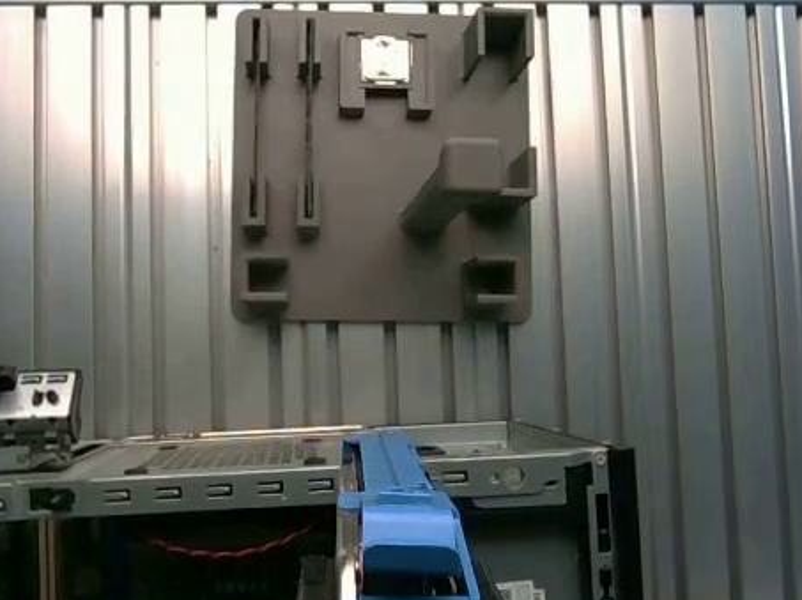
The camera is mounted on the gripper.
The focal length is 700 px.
> How far from the camera would you say the grey fixture plate seen at (346,123) is?
A. 485 millimetres
B. 1052 millimetres
A. 485 millimetres
> I need the width of the grey fixture plate seen at (346,123).
A. 132 millimetres
B. 86 millimetres
C. 200 millimetres
C. 200 millimetres
